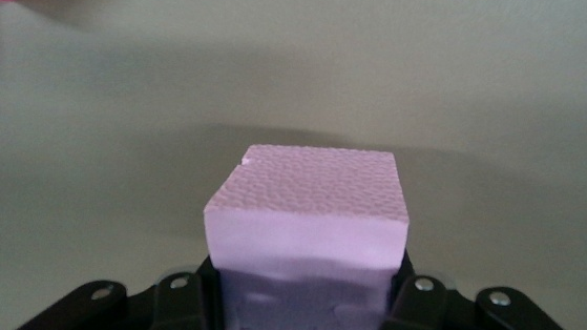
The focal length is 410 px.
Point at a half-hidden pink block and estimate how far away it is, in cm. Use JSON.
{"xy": [307, 223], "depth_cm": 12.4}
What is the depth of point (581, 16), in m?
0.210
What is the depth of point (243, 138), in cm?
23.4
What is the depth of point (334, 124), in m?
0.230
